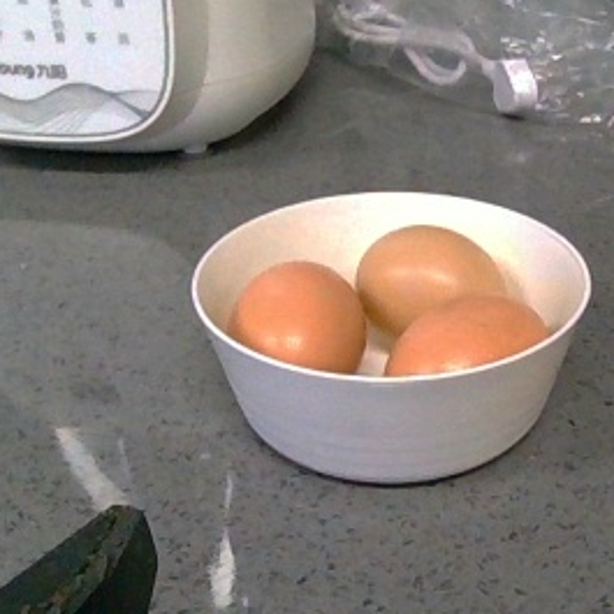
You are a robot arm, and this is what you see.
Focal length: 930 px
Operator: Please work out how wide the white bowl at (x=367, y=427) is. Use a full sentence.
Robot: The real-world width of the white bowl at (x=367, y=427) is close to 9.6 cm.
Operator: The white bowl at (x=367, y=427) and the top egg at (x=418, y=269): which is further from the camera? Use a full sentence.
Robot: Between the white bowl at (x=367, y=427) and the top egg at (x=418, y=269), the object deeper in the scene is the top egg.
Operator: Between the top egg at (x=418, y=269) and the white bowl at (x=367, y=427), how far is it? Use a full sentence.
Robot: Measured in 3D, the distance from the white bowl at (x=367, y=427) to the top egg at (x=418, y=269) is 6.9 cm.
